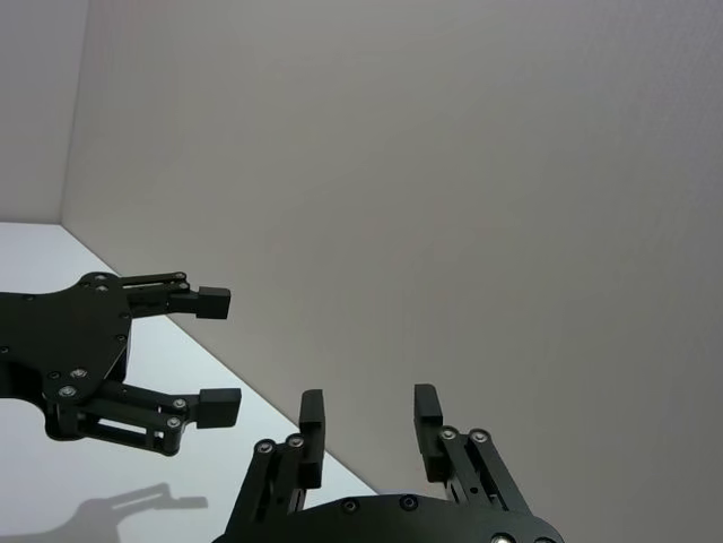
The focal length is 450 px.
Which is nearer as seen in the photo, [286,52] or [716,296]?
[716,296]

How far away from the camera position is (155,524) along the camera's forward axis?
1.036 feet

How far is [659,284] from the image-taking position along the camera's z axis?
0.27 m

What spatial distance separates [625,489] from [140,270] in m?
0.61

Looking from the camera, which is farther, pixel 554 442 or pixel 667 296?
pixel 554 442

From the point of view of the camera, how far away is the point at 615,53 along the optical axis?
276 mm

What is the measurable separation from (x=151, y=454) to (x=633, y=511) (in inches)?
14.32

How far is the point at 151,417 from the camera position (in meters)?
0.18

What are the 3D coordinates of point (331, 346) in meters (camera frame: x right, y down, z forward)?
(-0.026, 0.073, 0.438)

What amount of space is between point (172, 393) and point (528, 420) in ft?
1.11

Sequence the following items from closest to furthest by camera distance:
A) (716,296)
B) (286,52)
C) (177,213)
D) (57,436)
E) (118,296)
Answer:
1. (57,436)
2. (118,296)
3. (716,296)
4. (286,52)
5. (177,213)

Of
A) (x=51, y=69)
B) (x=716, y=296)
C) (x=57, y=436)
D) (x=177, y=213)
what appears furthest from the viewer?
(x=51, y=69)

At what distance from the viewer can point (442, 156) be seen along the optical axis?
0.35m

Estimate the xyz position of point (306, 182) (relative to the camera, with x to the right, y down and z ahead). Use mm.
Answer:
(-51, -89, 443)

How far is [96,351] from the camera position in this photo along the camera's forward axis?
7.60 inches

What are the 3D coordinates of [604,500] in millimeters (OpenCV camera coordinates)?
(168, 156, 301)

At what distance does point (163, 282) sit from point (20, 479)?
0.641 feet

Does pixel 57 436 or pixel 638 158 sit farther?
pixel 638 158

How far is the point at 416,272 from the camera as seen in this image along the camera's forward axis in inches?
14.80

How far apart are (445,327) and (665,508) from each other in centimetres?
18.3

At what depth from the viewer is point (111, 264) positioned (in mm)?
675

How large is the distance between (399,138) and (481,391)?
0.714 ft

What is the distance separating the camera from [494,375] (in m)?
0.34
